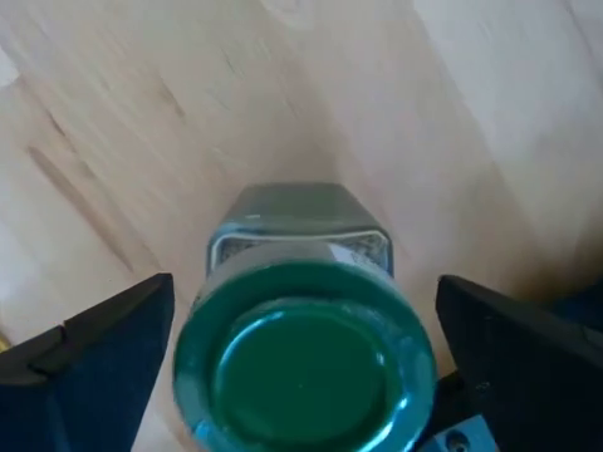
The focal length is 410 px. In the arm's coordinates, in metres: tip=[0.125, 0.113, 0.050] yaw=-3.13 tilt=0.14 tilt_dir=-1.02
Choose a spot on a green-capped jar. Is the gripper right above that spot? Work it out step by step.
Green-capped jar: at (303, 358)
Spot straight below the gripper: (311, 292)
Offset right in the image ≈ -0.002 m
Offset up in the image ≈ 0.005 m, ignoring height (the point only appears below the landing spot because of the viewpoint)
Image right, in the arm's axes = (cos(yaw), sin(yaw)) = (cos(-3.13), sin(-3.13)) = (-1.000, -0.012)
Image up, in the arm's axes = (-sin(yaw), cos(yaw)) = (0.012, -1.000)
Move = offset right × image right + offset up × image up = -0.002 × (-1.000, -0.012) + 0.005 × (0.012, -1.000) = (0.002, -0.005) m
New position = tip + move = (0.125, 0.113) + (0.002, -0.005) = (0.127, 0.108) m
Distance to move = √(0.002² + (-0.005)²) = 0.005 m
Lined up (within 0.02 m)? 0.005 < 0.02, so yes
